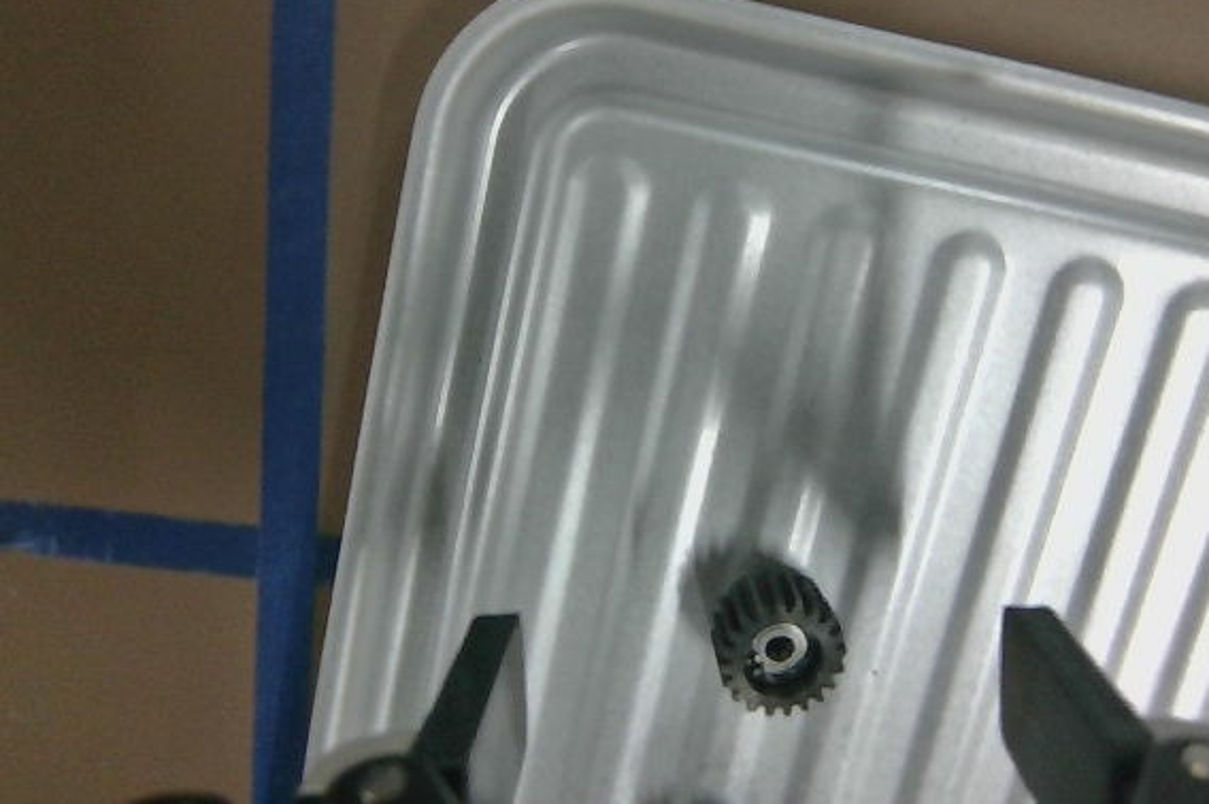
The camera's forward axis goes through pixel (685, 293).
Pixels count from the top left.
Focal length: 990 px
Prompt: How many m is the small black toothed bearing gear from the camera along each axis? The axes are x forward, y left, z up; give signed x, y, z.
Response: (0.166, -0.015, -0.057)

